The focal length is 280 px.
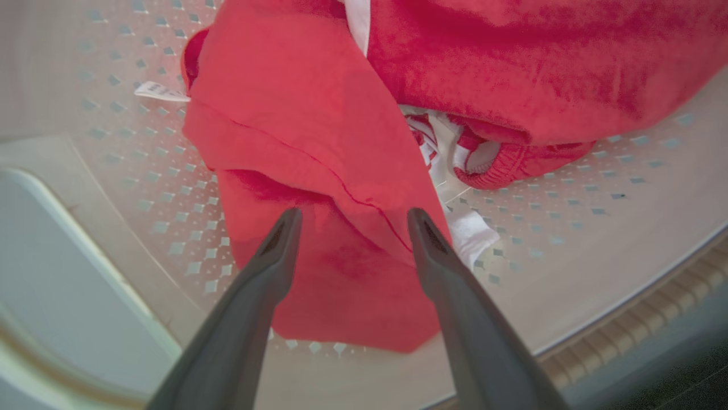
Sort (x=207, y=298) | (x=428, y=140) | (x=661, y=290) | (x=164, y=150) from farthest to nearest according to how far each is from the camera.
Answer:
(x=428, y=140) > (x=164, y=150) > (x=207, y=298) > (x=661, y=290)

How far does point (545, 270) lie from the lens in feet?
0.41

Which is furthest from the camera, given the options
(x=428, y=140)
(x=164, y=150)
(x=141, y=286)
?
(x=428, y=140)

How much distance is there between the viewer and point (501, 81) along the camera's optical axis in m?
0.14

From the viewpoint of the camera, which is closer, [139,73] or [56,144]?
[56,144]

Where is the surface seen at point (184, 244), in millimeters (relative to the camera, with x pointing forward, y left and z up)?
(140, 92, -25)

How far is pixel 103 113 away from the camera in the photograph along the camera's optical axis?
0.13 m

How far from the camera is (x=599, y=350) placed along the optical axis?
8.7 centimetres

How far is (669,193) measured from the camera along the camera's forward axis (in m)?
0.11

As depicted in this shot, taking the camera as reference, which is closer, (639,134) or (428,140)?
(639,134)

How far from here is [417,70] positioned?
5.84 inches

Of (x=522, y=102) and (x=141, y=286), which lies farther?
(x=522, y=102)

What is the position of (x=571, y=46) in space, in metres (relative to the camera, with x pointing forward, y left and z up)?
(0.123, -0.094, 0.068)

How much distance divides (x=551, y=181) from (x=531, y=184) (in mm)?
11

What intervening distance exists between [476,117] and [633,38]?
2.82 inches

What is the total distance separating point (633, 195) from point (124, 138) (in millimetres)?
248

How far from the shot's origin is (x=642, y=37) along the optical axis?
11.3 cm

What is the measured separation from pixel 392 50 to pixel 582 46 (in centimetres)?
8.7

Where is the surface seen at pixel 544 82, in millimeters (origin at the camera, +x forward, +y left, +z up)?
(134, -88, 56)

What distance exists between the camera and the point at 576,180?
0.15 metres

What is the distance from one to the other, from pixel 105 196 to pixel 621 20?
0.23m

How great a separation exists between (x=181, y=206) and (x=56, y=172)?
0.06 metres

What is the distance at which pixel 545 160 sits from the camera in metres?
0.16
